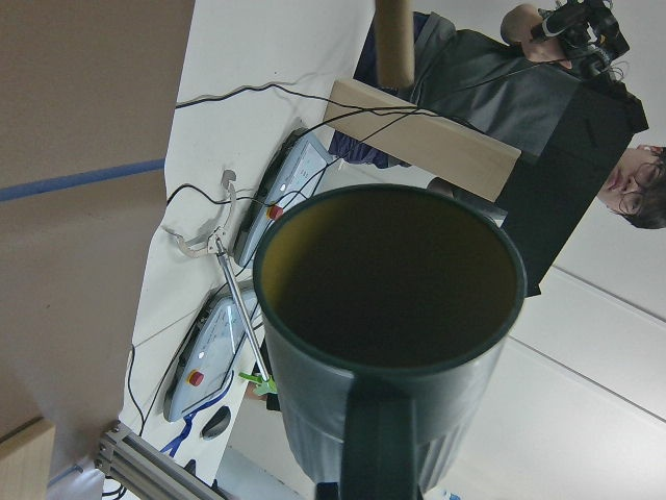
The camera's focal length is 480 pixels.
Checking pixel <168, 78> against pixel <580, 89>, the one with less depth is pixel <168, 78>.
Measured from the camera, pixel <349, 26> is 925 millimeters away.
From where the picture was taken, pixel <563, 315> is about 2133 millimeters away.
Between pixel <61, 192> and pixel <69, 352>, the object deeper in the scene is pixel <69, 352>.
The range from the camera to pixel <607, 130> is 808 millimeters.
